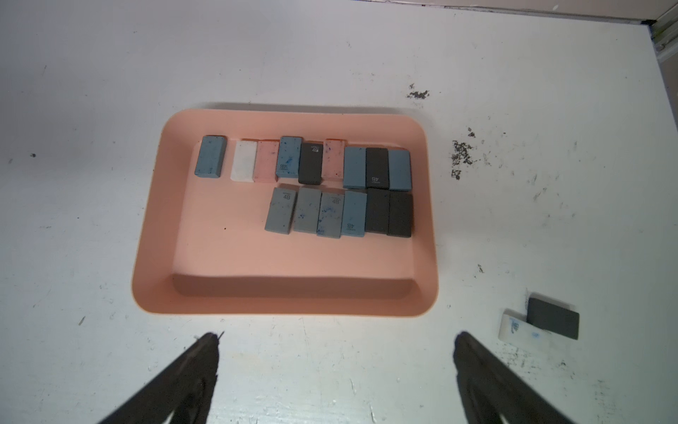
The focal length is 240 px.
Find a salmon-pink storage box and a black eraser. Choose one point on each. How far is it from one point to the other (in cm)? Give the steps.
Salmon-pink storage box: at (213, 265), depth ≈ 24.9 cm
Black eraser: at (549, 317), depth ≈ 23.9 cm
Offset in the image plane ≈ 34.7 cm
Depth offset = 24.9 − 23.9 = 1.0 cm
Distance = √(offset in the image plane² + depth offset²) = √(34.7² + 1.0²) = 34.7 cm
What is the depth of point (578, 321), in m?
0.238
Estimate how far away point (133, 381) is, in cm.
22.4
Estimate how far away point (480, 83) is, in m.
0.312
